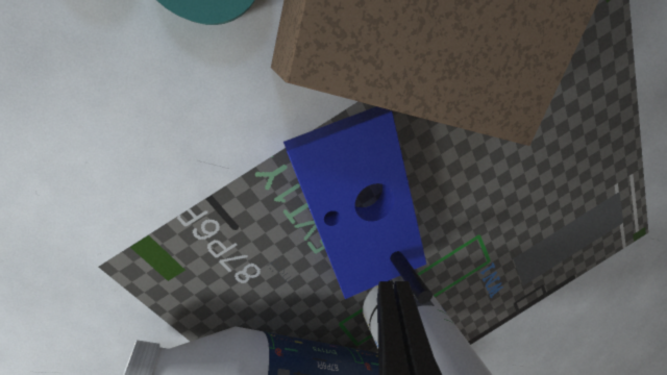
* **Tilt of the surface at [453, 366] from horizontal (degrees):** 90
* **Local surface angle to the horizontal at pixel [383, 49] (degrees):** 0
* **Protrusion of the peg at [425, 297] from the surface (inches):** 1.6
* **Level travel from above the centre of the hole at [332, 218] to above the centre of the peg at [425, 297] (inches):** 2.2
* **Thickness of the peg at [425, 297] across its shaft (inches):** 0.4
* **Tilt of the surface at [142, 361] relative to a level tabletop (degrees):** 66
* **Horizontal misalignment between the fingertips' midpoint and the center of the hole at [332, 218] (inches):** 0.5
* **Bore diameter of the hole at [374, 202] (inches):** 1.0
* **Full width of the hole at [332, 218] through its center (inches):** 0.4
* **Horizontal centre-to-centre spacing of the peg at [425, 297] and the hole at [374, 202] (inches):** 1.8
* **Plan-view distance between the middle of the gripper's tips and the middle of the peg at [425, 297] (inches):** 2.4
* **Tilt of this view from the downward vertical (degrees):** 27
